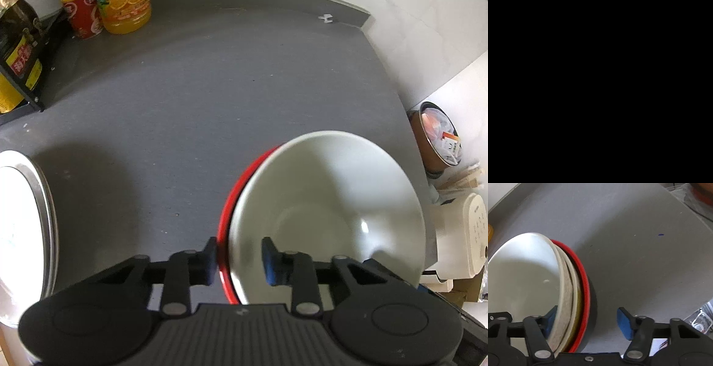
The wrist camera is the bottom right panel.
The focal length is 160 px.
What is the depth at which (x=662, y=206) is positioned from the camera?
9.18 inches

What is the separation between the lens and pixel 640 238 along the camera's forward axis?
22.7 cm

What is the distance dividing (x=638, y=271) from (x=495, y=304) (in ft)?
0.64

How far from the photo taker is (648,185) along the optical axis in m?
0.26

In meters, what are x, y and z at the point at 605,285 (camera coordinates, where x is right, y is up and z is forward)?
(0.007, -0.015, 0.220)

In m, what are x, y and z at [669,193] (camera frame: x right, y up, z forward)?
(0.130, 0.147, 0.237)

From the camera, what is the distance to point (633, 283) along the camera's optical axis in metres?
0.21

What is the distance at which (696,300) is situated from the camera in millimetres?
169

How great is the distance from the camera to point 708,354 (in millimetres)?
50

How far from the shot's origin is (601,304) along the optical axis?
21.2 centimetres

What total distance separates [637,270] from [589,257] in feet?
0.26

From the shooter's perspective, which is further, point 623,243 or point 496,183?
point 496,183

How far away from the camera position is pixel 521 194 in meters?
0.41

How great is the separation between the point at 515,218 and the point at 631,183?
0.33 meters

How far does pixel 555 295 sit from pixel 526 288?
43 millimetres

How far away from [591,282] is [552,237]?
135 millimetres

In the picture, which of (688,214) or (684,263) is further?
(688,214)

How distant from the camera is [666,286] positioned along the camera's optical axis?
0.19m

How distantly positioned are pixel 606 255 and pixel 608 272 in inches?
1.11

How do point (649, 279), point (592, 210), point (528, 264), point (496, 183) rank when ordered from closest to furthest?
1. point (528, 264)
2. point (649, 279)
3. point (592, 210)
4. point (496, 183)

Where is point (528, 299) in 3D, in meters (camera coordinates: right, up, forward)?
(-0.094, -0.033, 0.188)

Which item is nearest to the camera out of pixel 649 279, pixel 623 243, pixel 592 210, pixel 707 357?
pixel 707 357

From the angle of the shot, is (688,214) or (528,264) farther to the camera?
(688,214)
